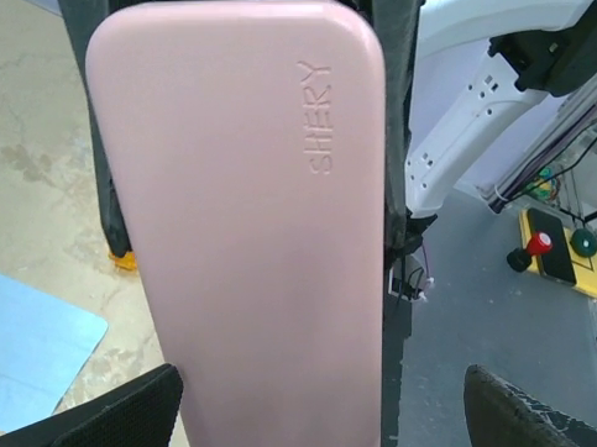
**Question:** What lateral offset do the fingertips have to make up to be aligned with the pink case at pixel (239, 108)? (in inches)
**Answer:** It comes to 0.6 in left.

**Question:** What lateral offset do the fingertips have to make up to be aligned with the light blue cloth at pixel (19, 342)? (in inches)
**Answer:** It comes to 12.3 in left.

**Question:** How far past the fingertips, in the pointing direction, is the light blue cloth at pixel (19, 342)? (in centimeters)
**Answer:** 20.2 cm ahead.

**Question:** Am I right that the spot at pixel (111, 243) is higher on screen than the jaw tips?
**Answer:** Yes.

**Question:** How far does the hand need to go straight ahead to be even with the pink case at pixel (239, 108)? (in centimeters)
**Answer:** I'd say 2.3 cm.

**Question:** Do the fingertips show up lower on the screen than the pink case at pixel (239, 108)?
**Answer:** Yes.

